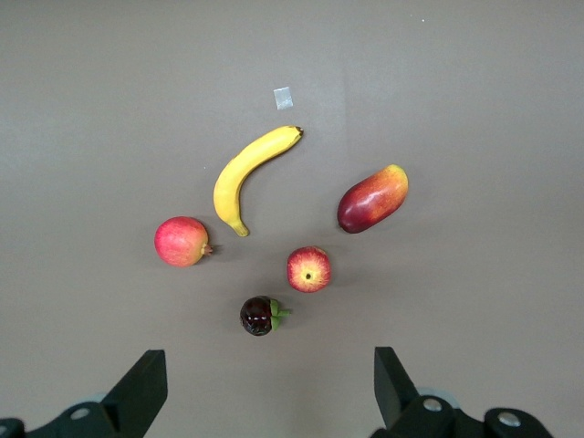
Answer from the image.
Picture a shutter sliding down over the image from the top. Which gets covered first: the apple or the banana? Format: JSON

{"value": "the banana"}

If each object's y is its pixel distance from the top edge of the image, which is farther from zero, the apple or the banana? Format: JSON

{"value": "the apple"}

